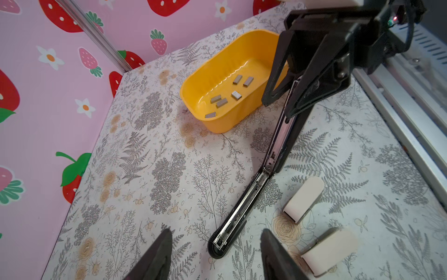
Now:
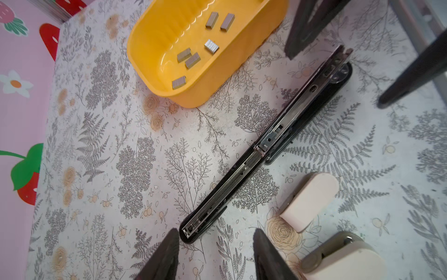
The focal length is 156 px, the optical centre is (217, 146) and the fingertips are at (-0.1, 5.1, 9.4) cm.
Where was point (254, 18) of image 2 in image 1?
[267, 80]
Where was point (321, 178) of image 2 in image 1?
[312, 180]
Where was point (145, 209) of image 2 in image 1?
[172, 206]
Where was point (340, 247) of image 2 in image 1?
[329, 234]
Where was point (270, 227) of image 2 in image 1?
[275, 224]
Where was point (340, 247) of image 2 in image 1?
[330, 234]
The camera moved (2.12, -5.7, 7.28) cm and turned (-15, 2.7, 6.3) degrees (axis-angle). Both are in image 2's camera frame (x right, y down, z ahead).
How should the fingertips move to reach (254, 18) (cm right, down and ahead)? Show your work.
Same point in image 1: (267, 80)
Lens distortion: small
Without the rotation = (267, 80) rotated by (15, -2.7, -6.3) degrees = (256, 20)
Parallax in x = 256 − 254 = 2 px, too small to triangulate
Depth by eye ≈ 18.2 cm
Right of the camera ≈ 4.4 cm
Down from the camera ≈ -14.0 cm
Offset = (right, down, depth) − fingertips = (4.4, -14.0, 18.2) − (-0.1, 5.1, 9.4) = (4.5, -19.1, 8.8) cm
Between the fingers? no
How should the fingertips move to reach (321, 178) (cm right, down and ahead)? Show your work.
Same point in image 1: (312, 180)
Lens distortion: small
Without the rotation = (312, 180) rotated by (15, -2.7, -6.3) degrees = (302, 129)
Parallax in y = 129 − 178 = -49 px
Pixels from centre = 129 − 146 = -17 px
Depth = (focal length × move down − pixels from centre × move ahead) / parallax = (156 × (-5.7) − (-17) × 7.28) / (-49) = (-889.2 − (-123.76)) / (-49) = -765.44 / (-49) = 15.6 cm
Right of the camera ≈ 10.4 cm
Down from the camera ≈ 3.0 cm
Offset = (right, down, depth) − fingertips = (10.4, 3.0, 15.6) − (-0.1, 5.1, 9.4) = (10.5, -2.1, 6.2) cm
Between the fingers? no
